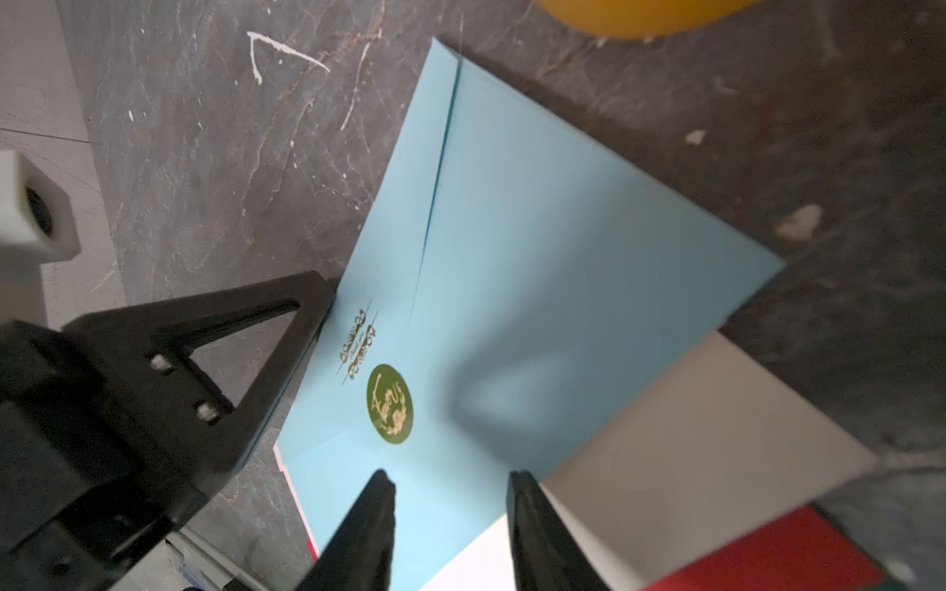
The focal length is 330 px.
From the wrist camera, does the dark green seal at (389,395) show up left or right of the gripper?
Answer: left
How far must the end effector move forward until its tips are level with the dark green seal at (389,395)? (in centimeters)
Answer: 5 centimetres
